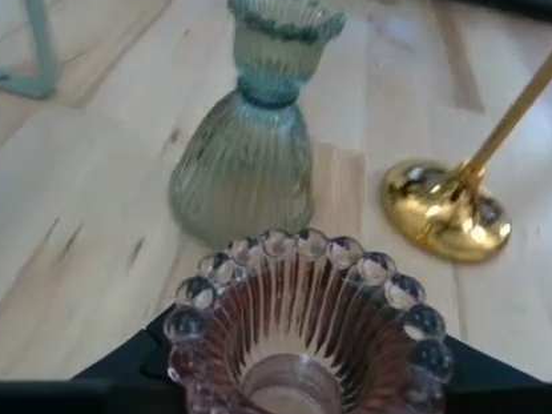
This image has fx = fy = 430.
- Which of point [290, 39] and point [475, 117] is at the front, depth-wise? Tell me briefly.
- Point [290, 39] is closer to the camera.
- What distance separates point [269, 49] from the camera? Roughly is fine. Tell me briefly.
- 15 centimetres.
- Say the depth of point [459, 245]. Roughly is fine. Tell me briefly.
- It's about 21 centimetres away.
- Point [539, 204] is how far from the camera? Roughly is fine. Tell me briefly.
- Depth: 26 centimetres.
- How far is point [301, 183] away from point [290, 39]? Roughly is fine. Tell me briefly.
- Best guess: 7 centimetres.
